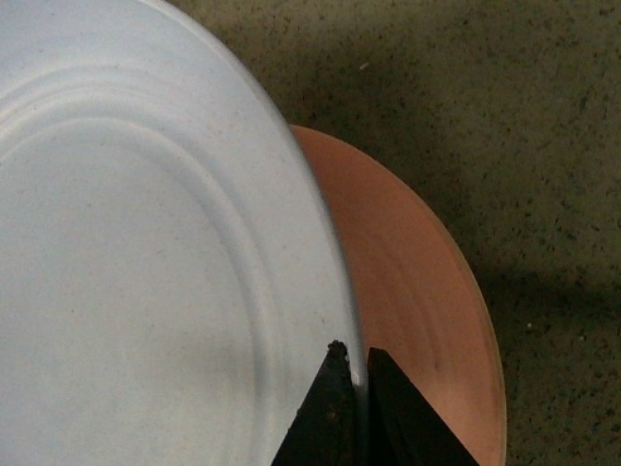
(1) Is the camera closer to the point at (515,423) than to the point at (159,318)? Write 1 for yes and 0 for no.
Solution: 0
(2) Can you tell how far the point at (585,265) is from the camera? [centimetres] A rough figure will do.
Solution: 17 centimeters
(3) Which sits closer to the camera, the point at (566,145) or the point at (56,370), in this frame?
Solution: the point at (56,370)
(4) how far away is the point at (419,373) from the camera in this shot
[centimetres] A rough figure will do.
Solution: 17 centimeters
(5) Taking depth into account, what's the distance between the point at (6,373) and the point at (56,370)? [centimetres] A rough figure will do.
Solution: 2 centimeters
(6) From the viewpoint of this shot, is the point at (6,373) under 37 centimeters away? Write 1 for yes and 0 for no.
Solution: 1
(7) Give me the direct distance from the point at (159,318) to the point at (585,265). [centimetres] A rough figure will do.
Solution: 14 centimeters
